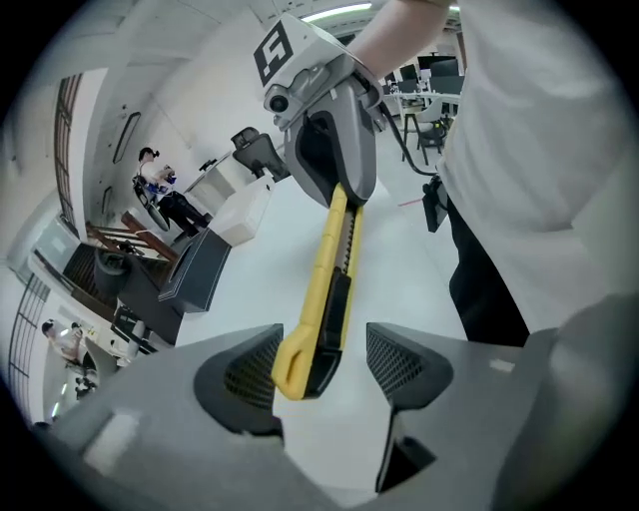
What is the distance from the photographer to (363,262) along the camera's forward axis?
0.705ft

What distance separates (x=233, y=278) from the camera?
318 mm

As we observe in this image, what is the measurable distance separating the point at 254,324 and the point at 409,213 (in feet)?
4.497

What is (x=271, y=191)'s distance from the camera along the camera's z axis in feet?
1.754

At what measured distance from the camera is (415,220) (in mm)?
1117

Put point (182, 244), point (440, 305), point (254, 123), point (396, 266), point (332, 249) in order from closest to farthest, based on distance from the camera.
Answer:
point (332, 249) → point (440, 305) → point (396, 266) → point (254, 123) → point (182, 244)

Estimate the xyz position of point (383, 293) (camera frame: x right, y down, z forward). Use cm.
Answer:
(7.7, 5.5, 17.7)

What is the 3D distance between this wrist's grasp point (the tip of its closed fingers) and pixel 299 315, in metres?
0.112

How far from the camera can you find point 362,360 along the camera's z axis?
14.1cm

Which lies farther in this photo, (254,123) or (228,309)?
(254,123)

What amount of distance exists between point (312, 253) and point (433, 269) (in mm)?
191

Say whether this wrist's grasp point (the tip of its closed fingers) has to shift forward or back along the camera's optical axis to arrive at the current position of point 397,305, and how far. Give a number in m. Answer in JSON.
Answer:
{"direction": "forward", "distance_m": 0.051}

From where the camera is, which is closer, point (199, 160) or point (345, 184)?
point (345, 184)

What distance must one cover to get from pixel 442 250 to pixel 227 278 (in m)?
1.226

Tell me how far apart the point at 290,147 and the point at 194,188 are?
109.94 inches

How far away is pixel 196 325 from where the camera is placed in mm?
276

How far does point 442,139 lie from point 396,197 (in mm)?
1402

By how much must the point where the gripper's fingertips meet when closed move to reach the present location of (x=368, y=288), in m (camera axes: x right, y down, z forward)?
(0.053, -0.003, 0.079)

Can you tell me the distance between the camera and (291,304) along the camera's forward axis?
8.70 inches

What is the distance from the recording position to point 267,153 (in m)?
1.523

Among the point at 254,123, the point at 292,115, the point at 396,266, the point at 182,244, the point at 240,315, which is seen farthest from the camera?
the point at 182,244

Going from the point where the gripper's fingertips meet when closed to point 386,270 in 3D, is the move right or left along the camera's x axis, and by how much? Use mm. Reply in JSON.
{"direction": "right", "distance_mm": 79}

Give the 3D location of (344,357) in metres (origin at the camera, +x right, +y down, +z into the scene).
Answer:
(0.026, 0.124, 0.150)

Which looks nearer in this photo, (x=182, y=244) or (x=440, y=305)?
(x=440, y=305)

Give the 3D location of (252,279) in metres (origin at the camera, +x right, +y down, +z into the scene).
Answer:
(-0.144, 0.062, 0.290)

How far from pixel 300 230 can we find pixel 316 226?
38 millimetres

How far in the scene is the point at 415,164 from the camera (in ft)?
4.869
